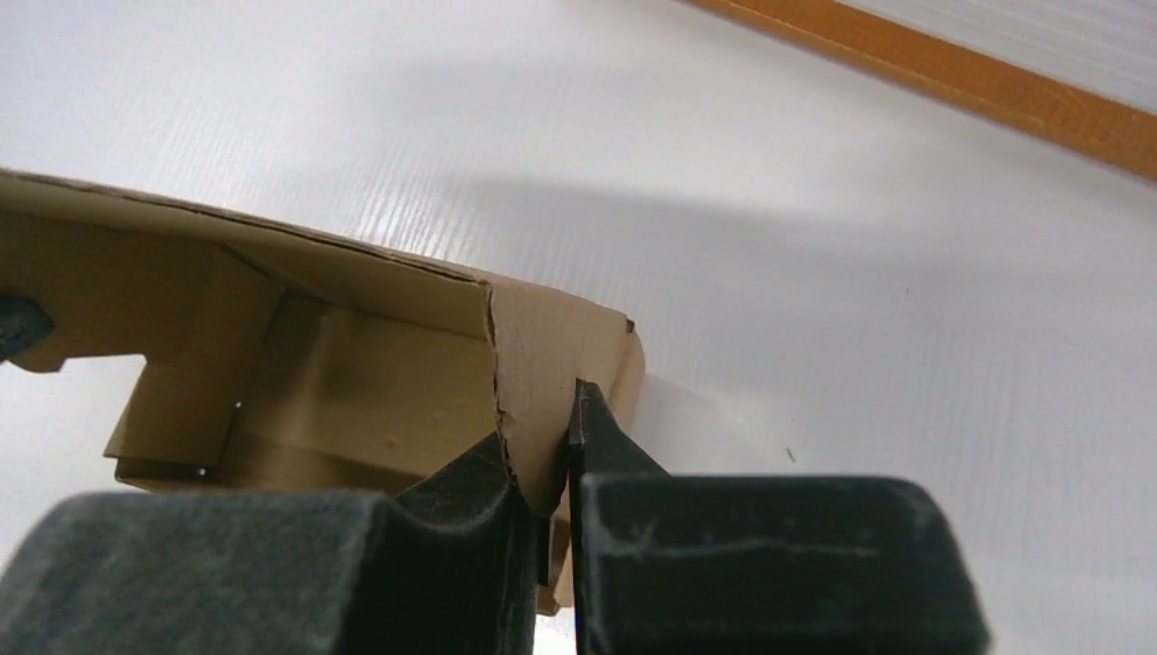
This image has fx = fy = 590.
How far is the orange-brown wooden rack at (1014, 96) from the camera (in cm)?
23.6
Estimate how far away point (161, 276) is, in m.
0.20
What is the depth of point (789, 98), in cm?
27.1
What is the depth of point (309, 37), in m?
0.32
